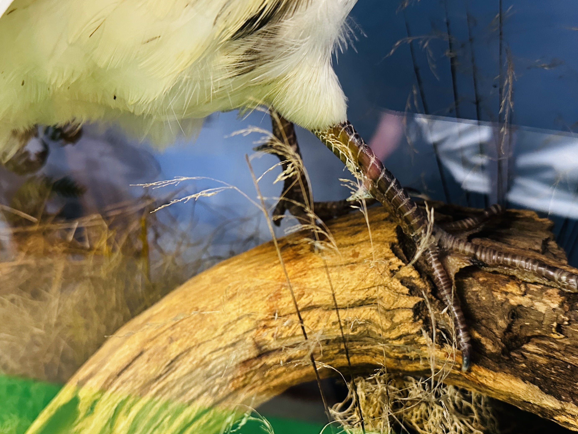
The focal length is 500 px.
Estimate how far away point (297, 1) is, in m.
0.17
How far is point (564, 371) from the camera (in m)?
0.17
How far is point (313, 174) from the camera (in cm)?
21.6
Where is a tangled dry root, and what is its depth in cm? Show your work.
Location: (417, 407)
Edges: (334, 406), (495, 417)
Apparent span = sqrt((495 - 334)^2 + (417 - 406)^2) = 161 px
Physical span ≈ 6.2 cm
Depth = focal length * physical span / apparent span = 500 * 6.2 / 161 = 19.3 cm
